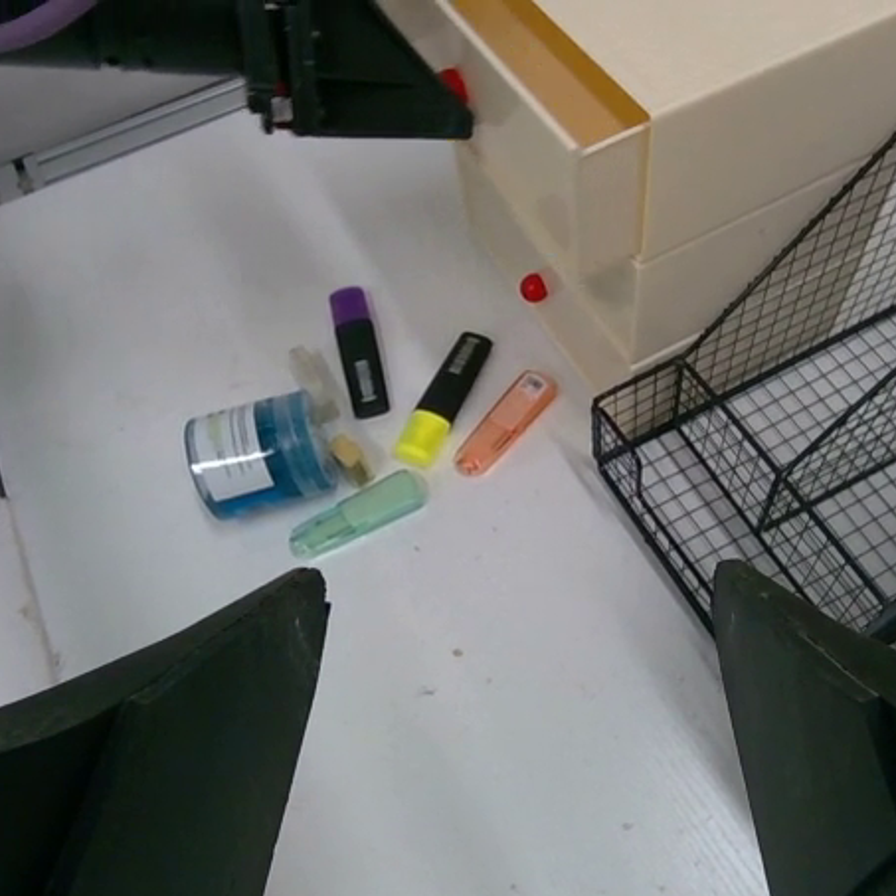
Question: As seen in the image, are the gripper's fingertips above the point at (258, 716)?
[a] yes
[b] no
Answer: a

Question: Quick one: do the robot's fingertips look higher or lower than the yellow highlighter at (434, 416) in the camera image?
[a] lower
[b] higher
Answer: a

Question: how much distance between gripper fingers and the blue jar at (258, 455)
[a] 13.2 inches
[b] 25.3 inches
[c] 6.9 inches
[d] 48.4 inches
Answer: a

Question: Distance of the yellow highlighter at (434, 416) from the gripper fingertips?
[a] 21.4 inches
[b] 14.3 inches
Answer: b

